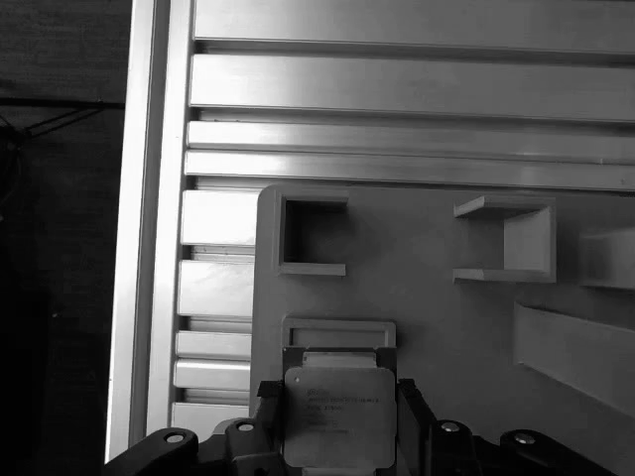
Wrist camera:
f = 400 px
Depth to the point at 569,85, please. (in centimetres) about 22.3 cm
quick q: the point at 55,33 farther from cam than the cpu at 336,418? yes
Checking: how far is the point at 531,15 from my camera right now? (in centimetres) about 22.5 cm
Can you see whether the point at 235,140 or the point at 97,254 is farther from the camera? the point at 97,254
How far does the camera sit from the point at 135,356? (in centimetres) about 22.0 cm
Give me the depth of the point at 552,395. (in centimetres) about 20.9 cm
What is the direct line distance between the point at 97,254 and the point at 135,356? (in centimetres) about 99.2 cm
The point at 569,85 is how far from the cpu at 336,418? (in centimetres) about 22.1 cm
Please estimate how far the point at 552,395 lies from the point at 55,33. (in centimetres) about 144.9 cm
